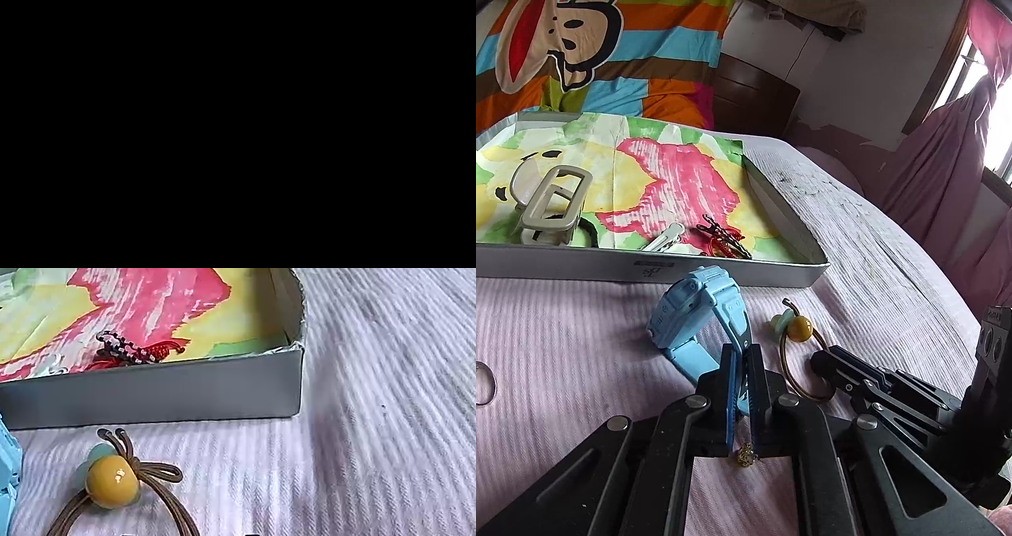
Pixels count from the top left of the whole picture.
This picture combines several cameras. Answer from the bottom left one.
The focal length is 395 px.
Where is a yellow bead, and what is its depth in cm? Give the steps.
Position in the image: (110, 479)
Edge pixels: (98, 458), (122, 506)
Apparent size = sqrt((122 - 98)^2 + (506 - 458)^2) = 54 px
Real size: about 1.7 cm
Depth = focal length * real size / apparent size = 395 * 1.7 / 54 = 12.4 cm
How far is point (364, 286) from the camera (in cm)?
21.7
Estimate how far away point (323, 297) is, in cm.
23.0
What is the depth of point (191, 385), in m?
0.157
